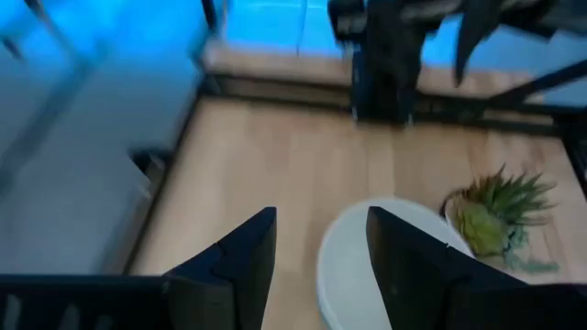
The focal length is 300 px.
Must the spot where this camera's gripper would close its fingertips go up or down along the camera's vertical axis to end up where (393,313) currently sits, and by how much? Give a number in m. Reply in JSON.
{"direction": "down", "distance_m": 0.022}

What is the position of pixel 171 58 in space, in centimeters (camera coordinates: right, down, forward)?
(-83.1, -73.0, 196.1)

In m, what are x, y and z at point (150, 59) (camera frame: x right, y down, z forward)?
(-0.966, -0.724, 1.959)

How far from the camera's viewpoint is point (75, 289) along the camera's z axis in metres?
0.034

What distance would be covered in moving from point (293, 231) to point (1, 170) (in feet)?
6.059

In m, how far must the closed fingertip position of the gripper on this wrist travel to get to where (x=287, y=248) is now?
0.364

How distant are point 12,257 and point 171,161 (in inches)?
52.60

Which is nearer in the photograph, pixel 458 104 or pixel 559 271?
pixel 559 271

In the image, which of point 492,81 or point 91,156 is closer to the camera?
point 492,81

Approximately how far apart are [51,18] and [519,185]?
3.001 meters

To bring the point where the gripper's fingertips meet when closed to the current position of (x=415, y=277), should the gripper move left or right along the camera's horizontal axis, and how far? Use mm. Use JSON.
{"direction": "right", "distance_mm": 19}

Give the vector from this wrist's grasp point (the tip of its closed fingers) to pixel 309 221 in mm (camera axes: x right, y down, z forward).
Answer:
(11, 67, 371)

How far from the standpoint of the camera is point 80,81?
185.8 cm

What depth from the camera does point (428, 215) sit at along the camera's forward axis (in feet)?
1.000

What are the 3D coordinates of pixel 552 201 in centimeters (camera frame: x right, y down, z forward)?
(43.8, 5.7, 50.1)

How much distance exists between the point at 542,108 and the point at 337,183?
0.447 metres

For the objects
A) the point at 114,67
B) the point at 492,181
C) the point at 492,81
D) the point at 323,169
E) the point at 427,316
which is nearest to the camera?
the point at 427,316

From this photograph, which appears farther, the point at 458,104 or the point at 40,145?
the point at 40,145

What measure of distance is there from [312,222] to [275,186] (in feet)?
0.293

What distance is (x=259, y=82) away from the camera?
2.067ft

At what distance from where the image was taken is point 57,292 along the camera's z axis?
0.034 metres

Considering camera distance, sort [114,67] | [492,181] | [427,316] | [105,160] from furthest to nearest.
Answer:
[114,67]
[105,160]
[492,181]
[427,316]

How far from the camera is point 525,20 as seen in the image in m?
0.282

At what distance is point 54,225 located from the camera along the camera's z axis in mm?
1365

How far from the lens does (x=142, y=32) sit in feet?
6.930

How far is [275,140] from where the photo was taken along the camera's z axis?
564 millimetres

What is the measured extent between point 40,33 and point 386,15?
9.063 feet
